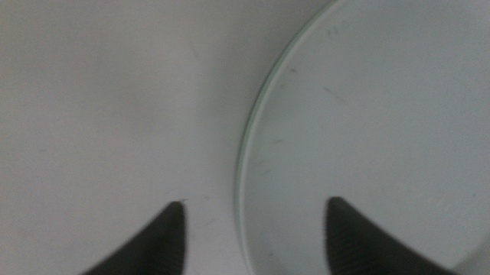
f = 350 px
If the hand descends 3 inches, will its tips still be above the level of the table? No
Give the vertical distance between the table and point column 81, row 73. It's 0.0 inches up.
